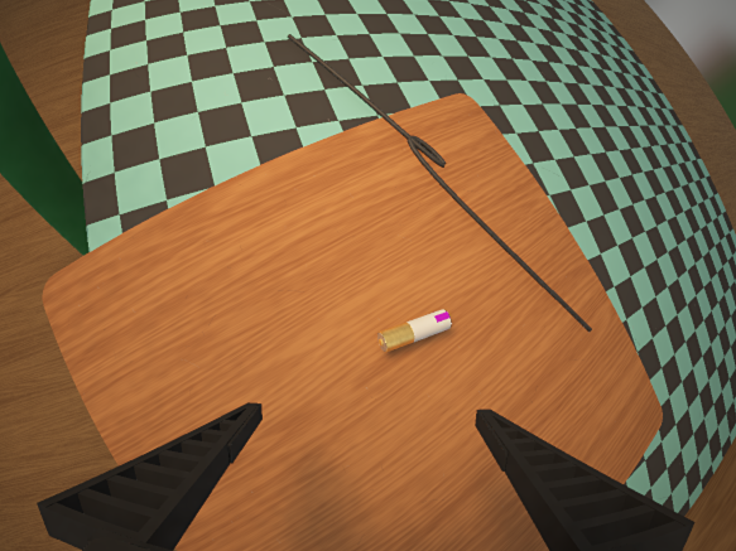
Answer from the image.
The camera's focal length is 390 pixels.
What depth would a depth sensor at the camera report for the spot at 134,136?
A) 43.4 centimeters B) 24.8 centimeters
B
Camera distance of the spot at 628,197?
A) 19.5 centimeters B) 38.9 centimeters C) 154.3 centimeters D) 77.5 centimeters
B
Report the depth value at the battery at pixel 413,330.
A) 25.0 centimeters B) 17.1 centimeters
A
